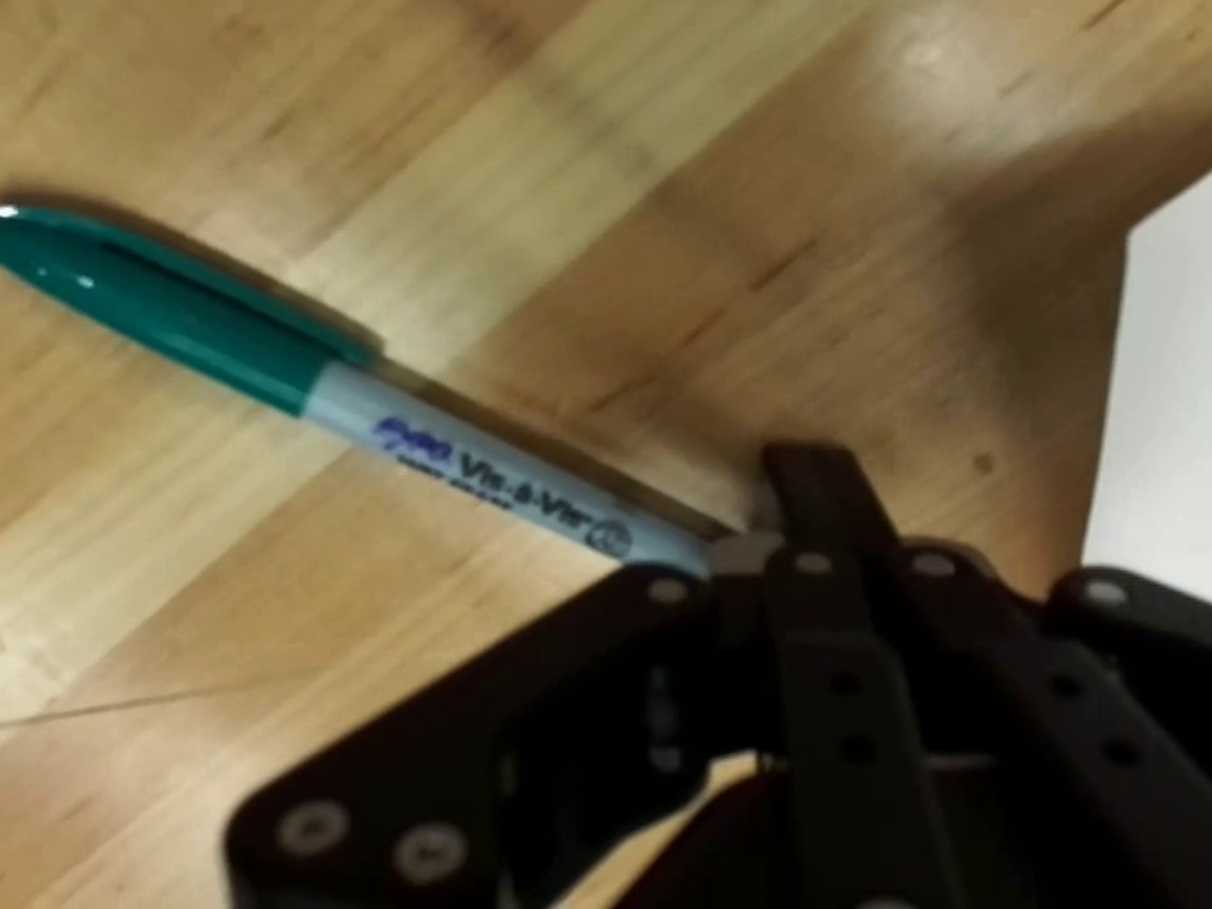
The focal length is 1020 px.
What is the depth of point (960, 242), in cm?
15.6
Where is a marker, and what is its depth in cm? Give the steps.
Location: (176, 305)
Opposite edges: (321, 426), (362, 342)
Span in the image = √((362 − 321)² + (426 − 342)²) = 93 px
Physical span ≈ 1.4 cm
Distance from the camera = focal length × physical span ÷ span in the image = 1020 × 1.4 ÷ 93 = 15.4 cm
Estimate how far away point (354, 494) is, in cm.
16.7
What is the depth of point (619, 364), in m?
0.160
